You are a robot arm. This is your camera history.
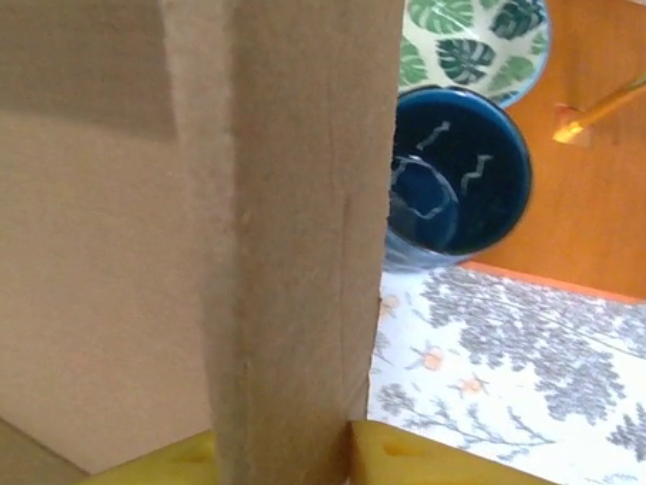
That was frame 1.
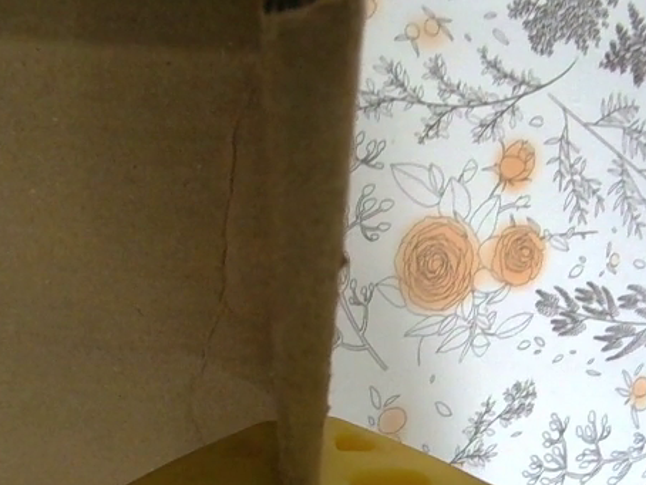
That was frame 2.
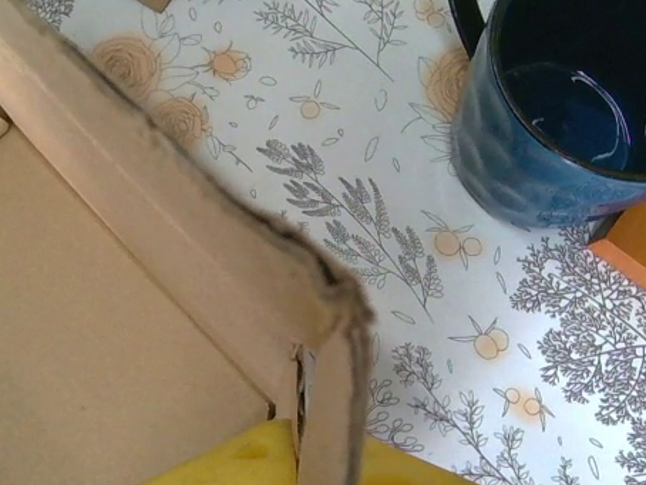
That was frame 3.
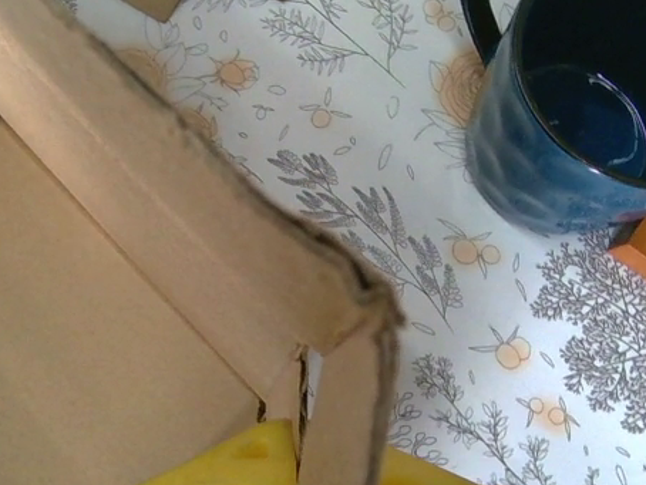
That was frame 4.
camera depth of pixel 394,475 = 73 millimeters
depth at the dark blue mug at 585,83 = 250 millimeters
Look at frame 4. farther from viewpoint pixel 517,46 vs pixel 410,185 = pixel 410,185
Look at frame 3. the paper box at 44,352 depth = 237 millimeters
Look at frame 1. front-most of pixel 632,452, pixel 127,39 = pixel 127,39
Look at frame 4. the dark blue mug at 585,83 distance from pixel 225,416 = 212 millimeters
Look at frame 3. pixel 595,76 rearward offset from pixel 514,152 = 58 millimeters
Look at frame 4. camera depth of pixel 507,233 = 250 millimeters
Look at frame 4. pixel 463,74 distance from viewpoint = 264 millimeters
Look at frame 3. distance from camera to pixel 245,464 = 75 millimeters
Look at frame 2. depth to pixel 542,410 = 257 millimeters
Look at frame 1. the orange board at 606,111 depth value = 342 millimeters
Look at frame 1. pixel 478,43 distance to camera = 373 millimeters
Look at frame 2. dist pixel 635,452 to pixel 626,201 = 126 millimeters
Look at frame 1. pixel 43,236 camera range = 150 millimeters
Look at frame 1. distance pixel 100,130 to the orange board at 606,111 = 315 millimeters
